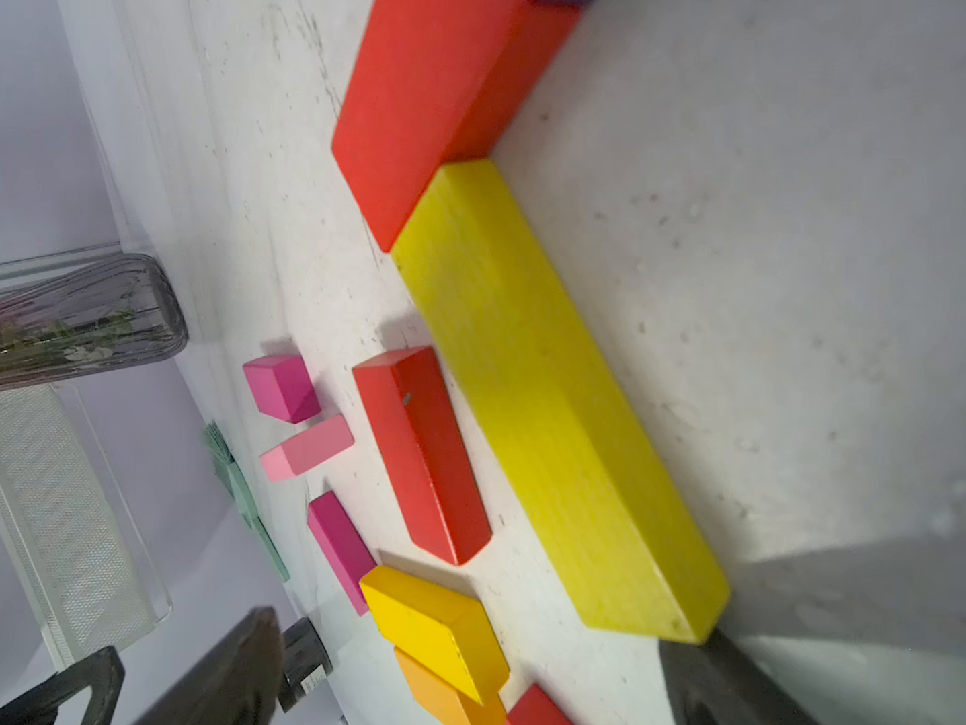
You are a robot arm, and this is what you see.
Looking down the gripper's axis, how far ahead of the tips is the long yellow block at (556, 408)?
7 mm
What is the two-direction offset between the gripper axis and the long yellow block at (556, 408)?
Right by 15 mm and up by 46 mm
